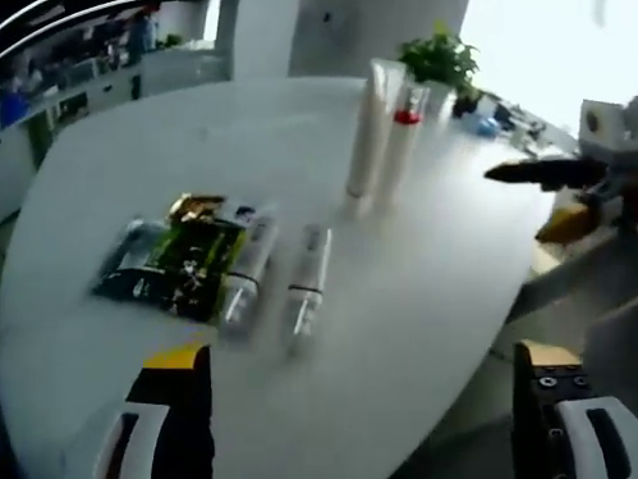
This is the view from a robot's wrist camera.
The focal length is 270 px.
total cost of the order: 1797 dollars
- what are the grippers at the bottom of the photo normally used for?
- grabbing and holding things
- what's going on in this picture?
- a blurry view of a white table with some tubes, shiny packets and a green plant on it, with robot grippers around the edges.
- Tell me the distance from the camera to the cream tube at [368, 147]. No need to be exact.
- 11 inches.
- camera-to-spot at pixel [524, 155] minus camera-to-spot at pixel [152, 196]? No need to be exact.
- 16 inches.
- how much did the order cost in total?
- 1797 dollars
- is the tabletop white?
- yes, it's white
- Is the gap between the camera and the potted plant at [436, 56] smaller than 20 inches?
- Nope.
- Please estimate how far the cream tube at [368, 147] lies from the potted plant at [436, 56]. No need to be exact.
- 34 inches.
